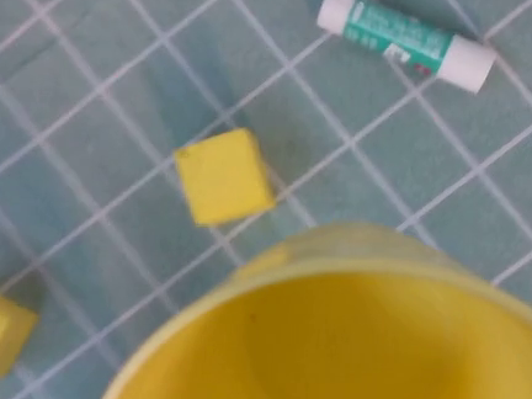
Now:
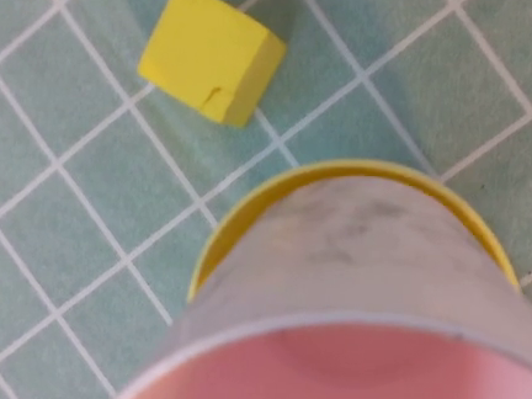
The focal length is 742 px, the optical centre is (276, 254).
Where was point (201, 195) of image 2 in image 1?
out of view
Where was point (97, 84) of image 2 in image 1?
out of view
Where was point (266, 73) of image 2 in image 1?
[18, 340]
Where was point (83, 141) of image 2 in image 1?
out of view
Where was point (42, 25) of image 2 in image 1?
out of view
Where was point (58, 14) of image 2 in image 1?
out of view
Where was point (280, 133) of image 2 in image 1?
[32, 382]
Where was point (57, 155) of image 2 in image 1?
out of view
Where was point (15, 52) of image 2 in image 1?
out of view
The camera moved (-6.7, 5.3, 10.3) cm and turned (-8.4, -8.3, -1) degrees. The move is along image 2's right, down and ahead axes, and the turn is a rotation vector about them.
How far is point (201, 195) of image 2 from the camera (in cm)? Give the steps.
Same point in image 1: out of view, so can't triangulate
Estimated depth ≈ 29.6 cm
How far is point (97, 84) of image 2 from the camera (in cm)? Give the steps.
Same point in image 1: out of view, so can't triangulate
Estimated depth ≈ 30.1 cm
